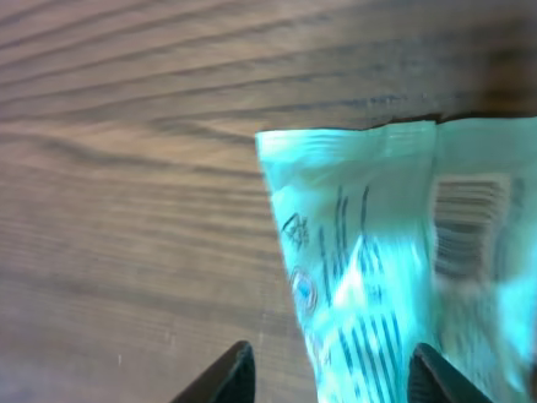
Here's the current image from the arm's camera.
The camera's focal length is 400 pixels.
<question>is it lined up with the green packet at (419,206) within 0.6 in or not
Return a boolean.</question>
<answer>False</answer>
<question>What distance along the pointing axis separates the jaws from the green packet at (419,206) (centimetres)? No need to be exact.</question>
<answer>3</answer>
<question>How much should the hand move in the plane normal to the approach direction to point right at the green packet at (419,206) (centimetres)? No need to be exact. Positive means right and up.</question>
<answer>(3, 3)</answer>
